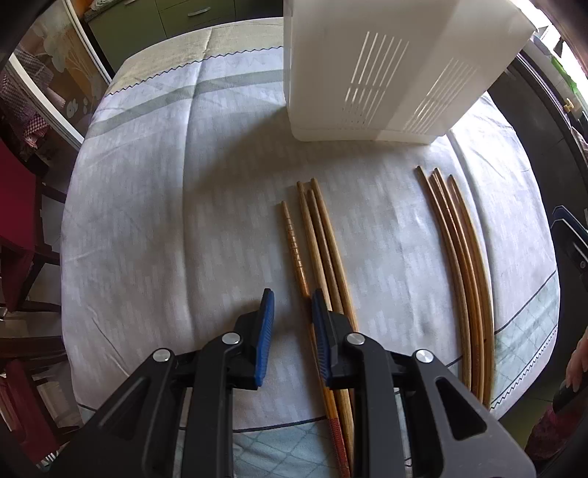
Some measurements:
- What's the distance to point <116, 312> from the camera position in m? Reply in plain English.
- The scene depth at point <116, 312> is 0.123 m.
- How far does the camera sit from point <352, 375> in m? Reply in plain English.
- Seen from the camera, point <352, 375> lies at a depth of 0.066 m.
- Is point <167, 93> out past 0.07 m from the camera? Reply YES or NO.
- YES.
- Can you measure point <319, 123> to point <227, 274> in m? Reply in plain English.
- The distance of point <319, 123> from point <227, 274> is about 0.115 m.
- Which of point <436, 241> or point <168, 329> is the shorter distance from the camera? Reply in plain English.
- Weighing point <436, 241> against point <168, 329> for camera distance, the nearer is point <168, 329>.
